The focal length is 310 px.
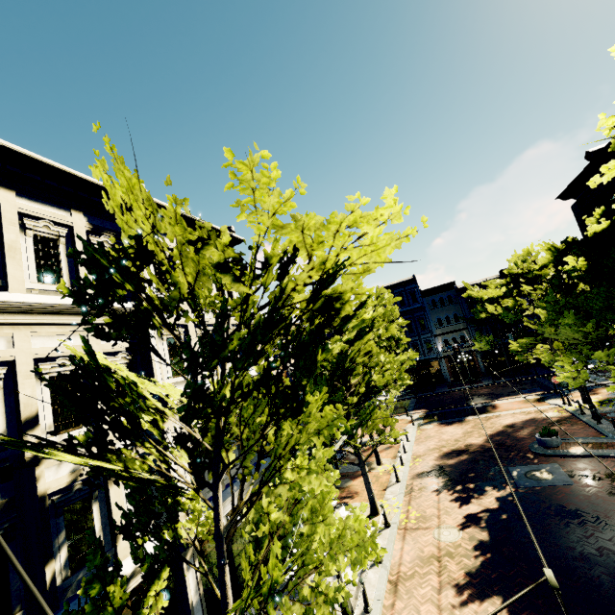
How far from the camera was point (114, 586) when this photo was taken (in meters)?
4.56

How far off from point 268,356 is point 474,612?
911 cm

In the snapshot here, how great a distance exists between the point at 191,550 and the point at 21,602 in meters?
3.95

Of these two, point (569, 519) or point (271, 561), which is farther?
point (569, 519)

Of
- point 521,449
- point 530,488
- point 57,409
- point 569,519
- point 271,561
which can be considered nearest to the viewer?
point 271,561

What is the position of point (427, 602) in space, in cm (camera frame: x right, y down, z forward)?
(345, 851, 886)

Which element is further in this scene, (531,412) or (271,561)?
(531,412)

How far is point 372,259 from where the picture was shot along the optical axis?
5.63 metres

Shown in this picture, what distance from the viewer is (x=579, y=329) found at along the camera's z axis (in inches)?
592

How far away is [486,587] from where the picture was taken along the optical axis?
8867 millimetres

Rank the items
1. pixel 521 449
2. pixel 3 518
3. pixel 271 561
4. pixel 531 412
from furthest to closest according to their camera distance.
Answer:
1. pixel 531 412
2. pixel 521 449
3. pixel 3 518
4. pixel 271 561

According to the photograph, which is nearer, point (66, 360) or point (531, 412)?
point (66, 360)

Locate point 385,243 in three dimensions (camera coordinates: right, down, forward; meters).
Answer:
(1.38, -1.13, 5.42)

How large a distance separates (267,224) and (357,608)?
10360 mm

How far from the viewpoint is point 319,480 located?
6.24 metres

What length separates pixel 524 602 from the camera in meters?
8.16

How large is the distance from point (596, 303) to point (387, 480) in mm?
12628

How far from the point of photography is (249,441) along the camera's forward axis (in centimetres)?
711

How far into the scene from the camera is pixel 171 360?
34.5 feet

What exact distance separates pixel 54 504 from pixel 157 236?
6587mm

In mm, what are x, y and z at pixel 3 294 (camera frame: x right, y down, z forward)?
(-6761, -288, 6836)

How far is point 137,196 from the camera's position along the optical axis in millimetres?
5035

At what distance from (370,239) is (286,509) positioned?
6.41m
